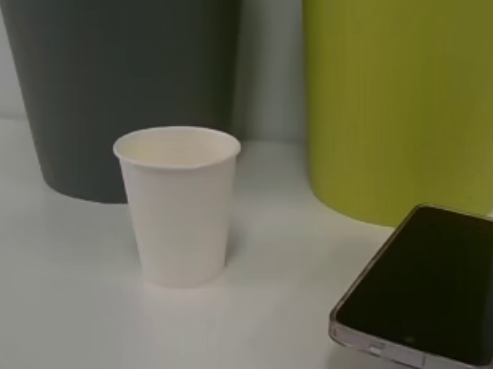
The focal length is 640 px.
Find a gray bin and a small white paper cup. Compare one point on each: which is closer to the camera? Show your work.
Gray bin: pixel (109, 23), depth ≈ 41.4 cm
Small white paper cup: pixel (181, 203), depth ≈ 35.3 cm
Depths: 35.3 < 41.4
Closer to the camera: small white paper cup
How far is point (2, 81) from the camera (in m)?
0.65
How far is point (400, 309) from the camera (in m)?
0.31
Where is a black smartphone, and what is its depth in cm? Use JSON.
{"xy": [437, 288], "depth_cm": 33.0}
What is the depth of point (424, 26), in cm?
40.2
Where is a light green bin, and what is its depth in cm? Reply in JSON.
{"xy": [427, 39], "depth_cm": 40.7}
